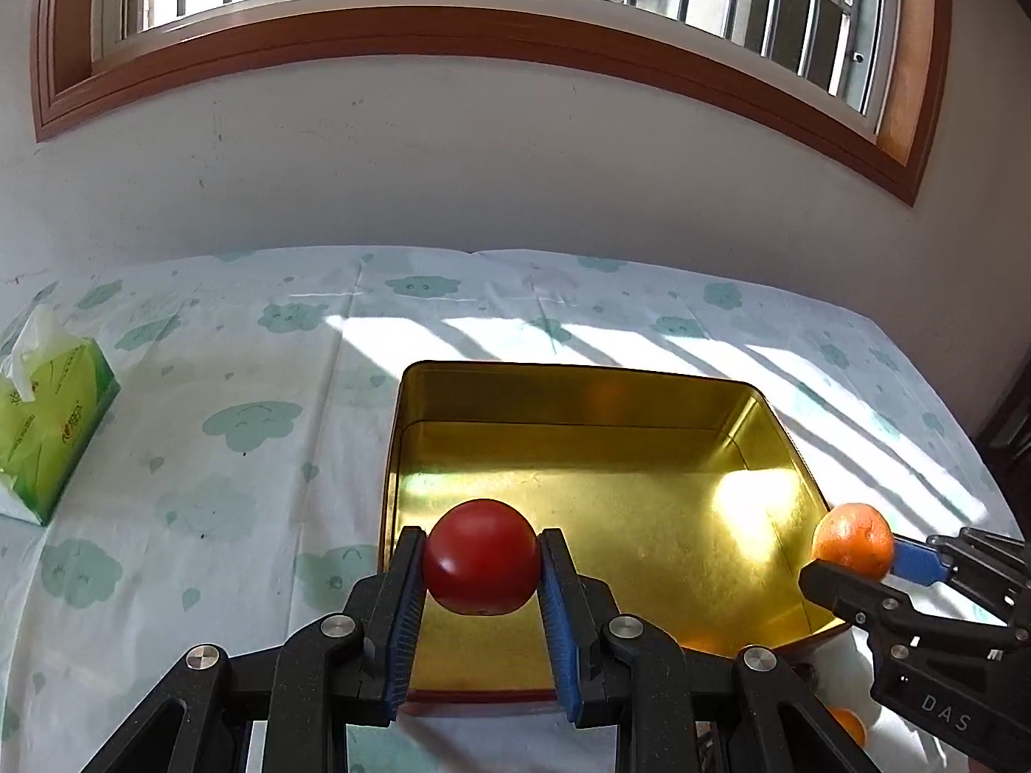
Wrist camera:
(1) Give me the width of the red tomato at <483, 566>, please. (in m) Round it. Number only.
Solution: 0.03
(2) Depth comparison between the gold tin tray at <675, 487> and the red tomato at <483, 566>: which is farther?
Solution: gold tin tray
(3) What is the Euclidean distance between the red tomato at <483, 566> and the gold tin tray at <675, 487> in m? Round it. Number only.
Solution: 0.20
